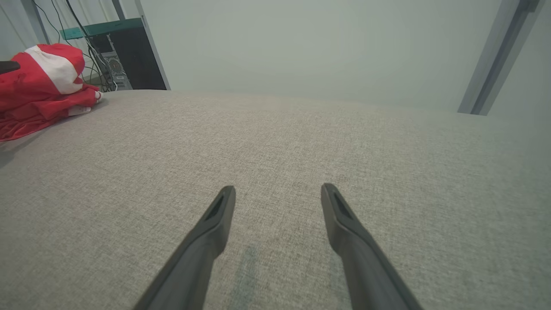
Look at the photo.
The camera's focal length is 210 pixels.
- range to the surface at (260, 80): 0.664 meters
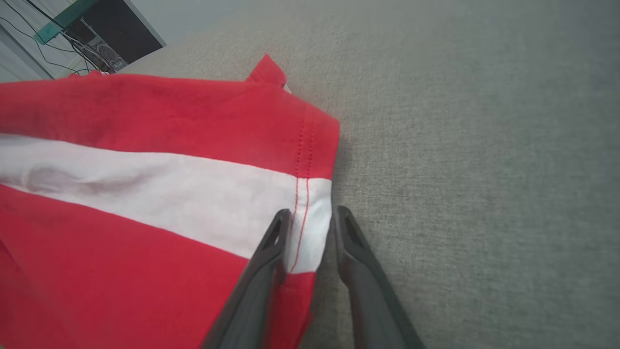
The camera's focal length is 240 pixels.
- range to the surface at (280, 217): 0.094 meters
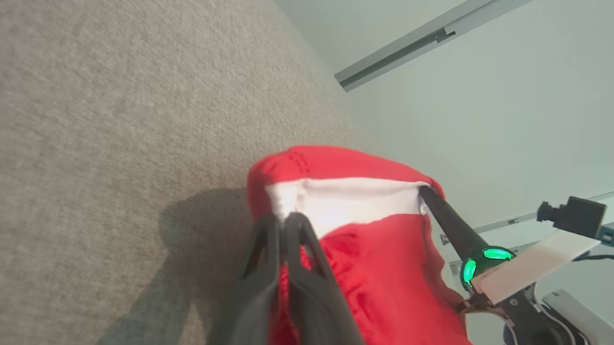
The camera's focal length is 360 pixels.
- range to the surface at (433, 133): 0.949 meters
